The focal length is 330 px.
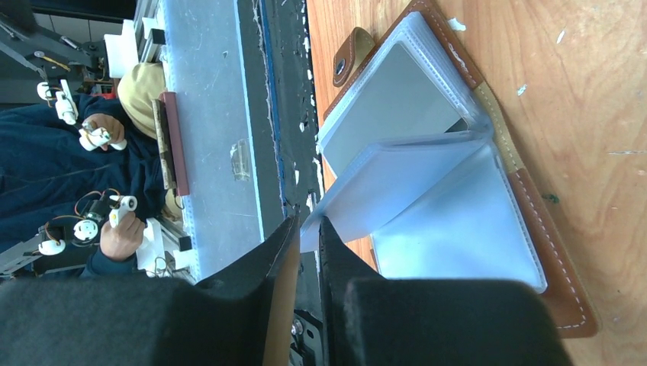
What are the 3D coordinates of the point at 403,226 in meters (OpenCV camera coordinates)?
(0.044, 0.025, 0.176)

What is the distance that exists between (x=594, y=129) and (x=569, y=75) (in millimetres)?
21

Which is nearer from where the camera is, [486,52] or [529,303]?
[529,303]

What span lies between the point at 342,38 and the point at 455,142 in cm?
12.6

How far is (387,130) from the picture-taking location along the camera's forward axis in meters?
0.167

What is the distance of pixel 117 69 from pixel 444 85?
96.0 cm

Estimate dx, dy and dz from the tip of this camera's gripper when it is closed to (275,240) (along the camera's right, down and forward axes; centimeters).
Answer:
(-1.0, 0.1, -3.7)

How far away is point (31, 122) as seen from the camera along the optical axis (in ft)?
3.237

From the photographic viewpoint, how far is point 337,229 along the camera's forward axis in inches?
6.44

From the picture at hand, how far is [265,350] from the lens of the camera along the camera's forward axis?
69 mm

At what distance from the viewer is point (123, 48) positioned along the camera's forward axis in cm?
86.1

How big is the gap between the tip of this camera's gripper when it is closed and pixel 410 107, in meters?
0.073

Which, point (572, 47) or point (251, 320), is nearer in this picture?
point (251, 320)

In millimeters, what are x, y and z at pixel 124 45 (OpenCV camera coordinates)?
(-519, -360, 861)

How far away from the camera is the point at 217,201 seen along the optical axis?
486 millimetres

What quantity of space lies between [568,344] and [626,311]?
0.026m

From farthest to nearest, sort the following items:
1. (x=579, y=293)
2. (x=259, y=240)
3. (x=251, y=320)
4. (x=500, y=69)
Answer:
(x=259, y=240)
(x=500, y=69)
(x=579, y=293)
(x=251, y=320)

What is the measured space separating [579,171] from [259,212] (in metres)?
0.294

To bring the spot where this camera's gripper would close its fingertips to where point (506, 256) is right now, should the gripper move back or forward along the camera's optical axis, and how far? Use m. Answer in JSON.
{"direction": "back", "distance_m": 0.026}

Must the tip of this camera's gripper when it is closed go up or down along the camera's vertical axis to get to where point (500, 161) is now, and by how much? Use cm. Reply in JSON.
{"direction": "up", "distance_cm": 2.7}

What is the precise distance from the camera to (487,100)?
14.0 centimetres

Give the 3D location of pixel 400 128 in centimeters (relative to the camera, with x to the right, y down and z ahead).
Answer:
(3.9, -2.6, 16.1)

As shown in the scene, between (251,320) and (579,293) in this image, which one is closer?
(251,320)

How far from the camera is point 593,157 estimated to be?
0.114 metres

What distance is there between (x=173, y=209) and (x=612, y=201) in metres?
0.944

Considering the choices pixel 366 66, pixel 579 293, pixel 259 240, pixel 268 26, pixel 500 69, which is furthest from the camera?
pixel 259 240

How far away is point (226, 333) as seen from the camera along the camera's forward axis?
0.051 m
